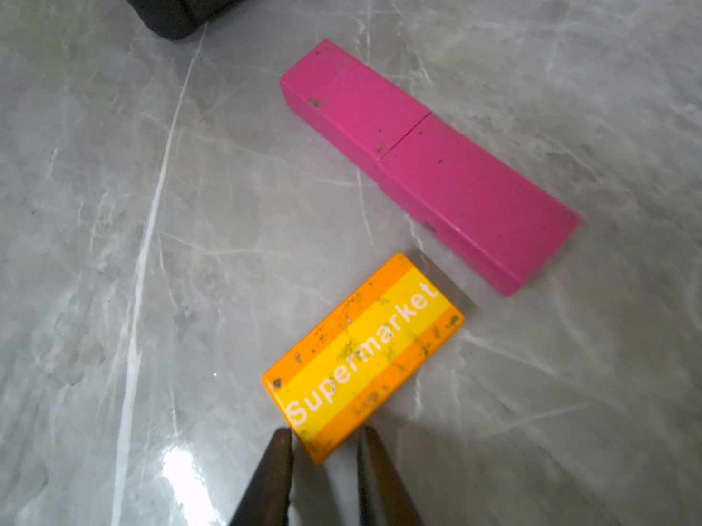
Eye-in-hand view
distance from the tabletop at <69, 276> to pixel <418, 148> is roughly 0.153 m
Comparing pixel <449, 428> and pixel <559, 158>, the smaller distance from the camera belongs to pixel <449, 428>.
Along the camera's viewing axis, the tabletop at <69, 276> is 0.129 m out.
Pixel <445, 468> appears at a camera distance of 0.096 m.
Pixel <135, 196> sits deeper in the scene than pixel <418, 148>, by 0.023 m.
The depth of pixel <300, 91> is 0.131 m.
